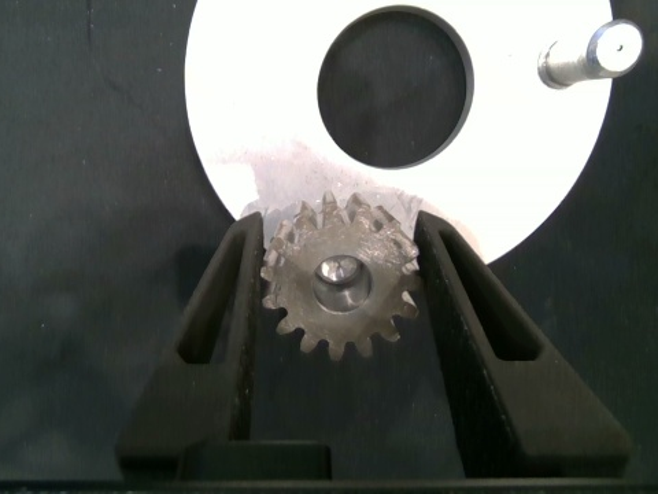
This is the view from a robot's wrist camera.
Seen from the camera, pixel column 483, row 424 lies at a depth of 76 millimeters.
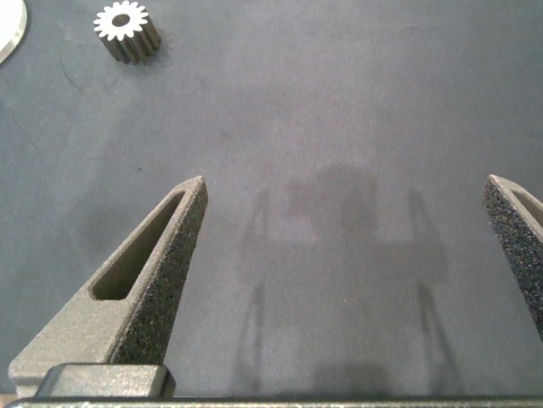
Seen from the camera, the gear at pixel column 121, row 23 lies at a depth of 305 millimeters.
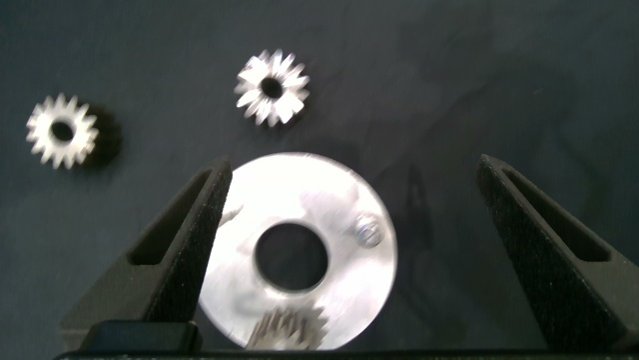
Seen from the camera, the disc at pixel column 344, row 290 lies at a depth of 218 millimeters.
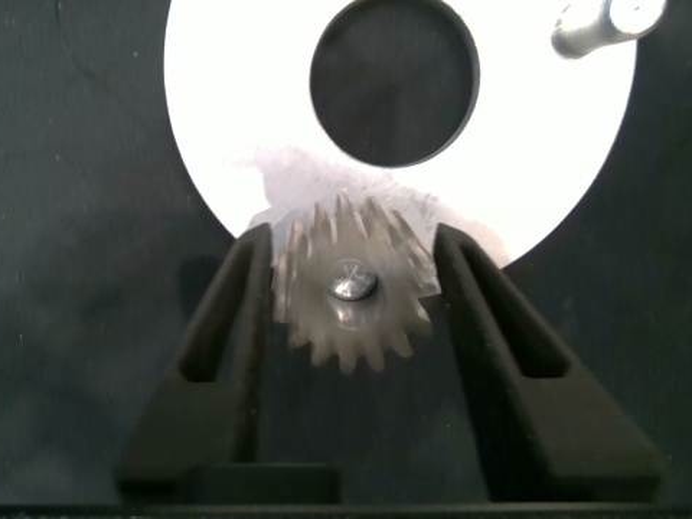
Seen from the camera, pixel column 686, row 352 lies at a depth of 176 millimeters.
